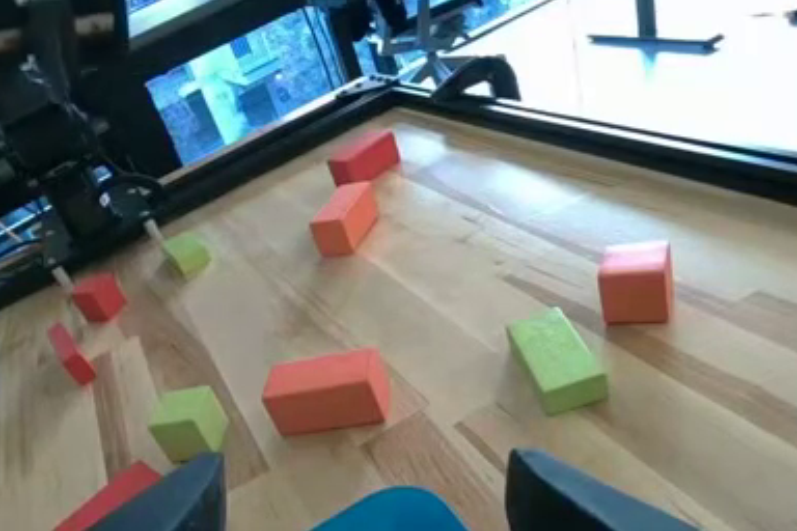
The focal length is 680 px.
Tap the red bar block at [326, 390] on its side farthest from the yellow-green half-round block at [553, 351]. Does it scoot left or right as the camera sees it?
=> right
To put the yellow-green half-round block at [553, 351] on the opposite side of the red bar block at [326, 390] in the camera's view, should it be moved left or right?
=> left
